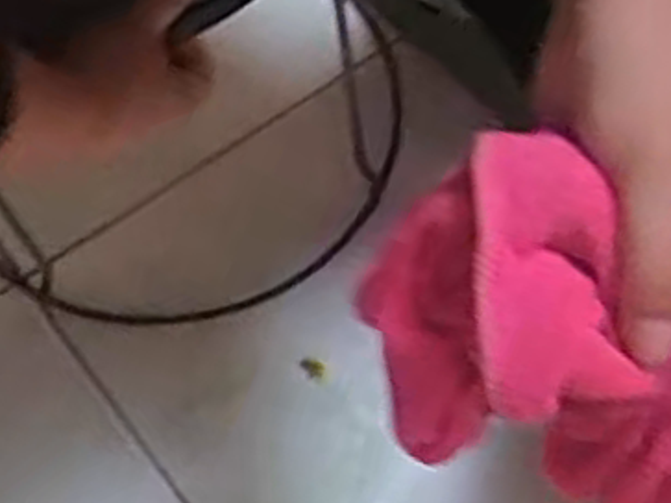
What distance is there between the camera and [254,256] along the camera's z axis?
81.7 centimetres

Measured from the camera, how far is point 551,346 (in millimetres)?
336

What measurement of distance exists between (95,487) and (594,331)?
51.9 centimetres

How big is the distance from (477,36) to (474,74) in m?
0.031

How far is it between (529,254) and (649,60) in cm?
6.7

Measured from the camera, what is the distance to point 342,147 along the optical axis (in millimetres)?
841

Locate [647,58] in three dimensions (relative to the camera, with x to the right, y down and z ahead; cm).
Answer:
(9.2, -5.7, 35.3)

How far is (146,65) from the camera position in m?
0.588

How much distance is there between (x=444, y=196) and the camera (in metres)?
0.376

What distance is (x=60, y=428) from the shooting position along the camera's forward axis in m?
0.811

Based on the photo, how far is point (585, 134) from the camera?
352 millimetres

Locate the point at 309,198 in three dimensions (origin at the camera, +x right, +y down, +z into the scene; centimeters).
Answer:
(-1.6, -3.5, 83.5)

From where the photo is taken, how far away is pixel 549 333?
337mm

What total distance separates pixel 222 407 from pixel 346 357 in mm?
90

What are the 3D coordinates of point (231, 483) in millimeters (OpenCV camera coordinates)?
(-67, 152, 782)

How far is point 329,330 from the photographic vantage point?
835mm

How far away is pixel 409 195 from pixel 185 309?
0.176m
